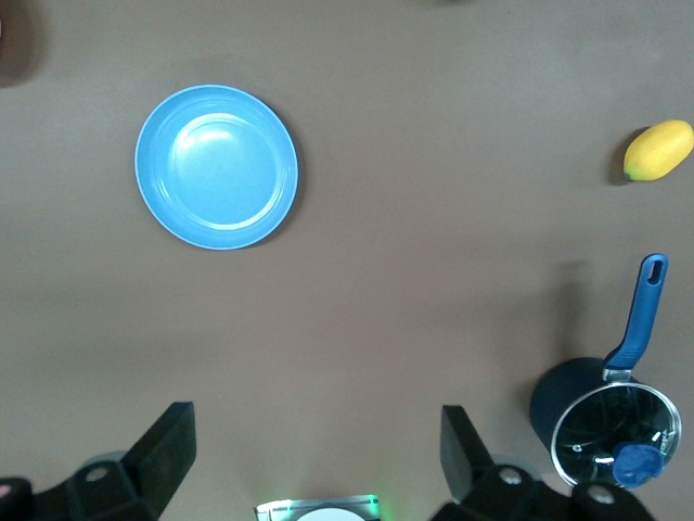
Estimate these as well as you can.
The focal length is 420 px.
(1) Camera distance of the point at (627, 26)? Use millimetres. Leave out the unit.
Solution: 507
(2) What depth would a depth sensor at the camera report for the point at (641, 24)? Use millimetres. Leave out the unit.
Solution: 506
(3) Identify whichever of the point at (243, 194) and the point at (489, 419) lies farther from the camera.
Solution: point at (489, 419)
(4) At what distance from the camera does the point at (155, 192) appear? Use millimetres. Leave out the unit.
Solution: 534
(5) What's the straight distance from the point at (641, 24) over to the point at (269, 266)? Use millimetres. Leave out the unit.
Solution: 553
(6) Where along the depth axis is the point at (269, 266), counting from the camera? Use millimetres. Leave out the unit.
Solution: 570
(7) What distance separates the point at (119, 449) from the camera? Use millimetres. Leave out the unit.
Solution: 633
